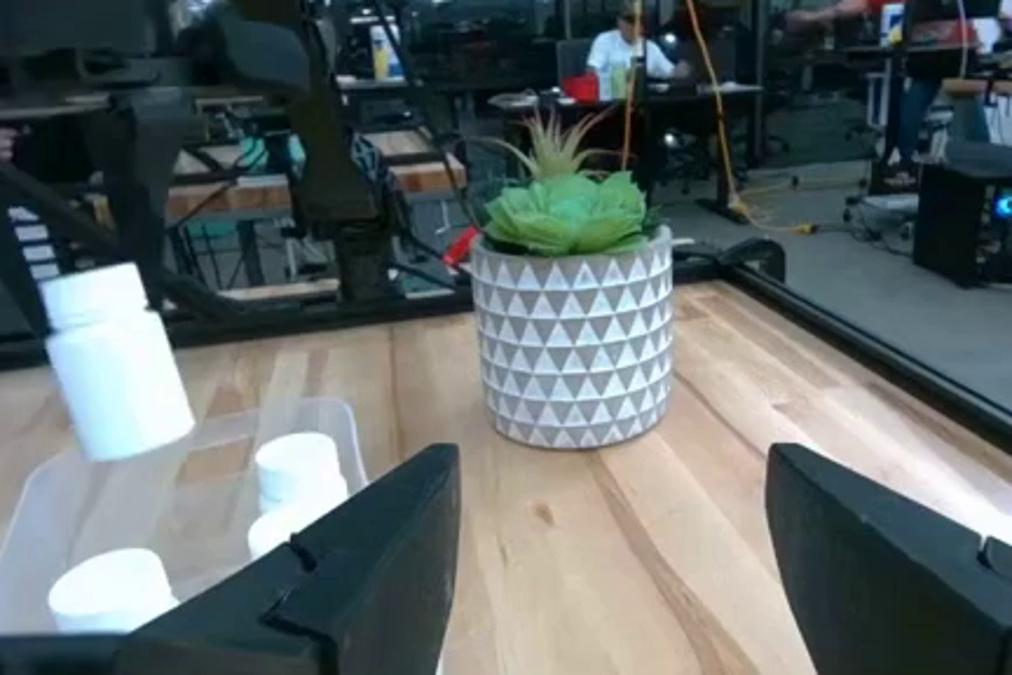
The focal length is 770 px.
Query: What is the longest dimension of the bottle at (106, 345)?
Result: 69 mm.
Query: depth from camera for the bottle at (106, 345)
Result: 271 mm.
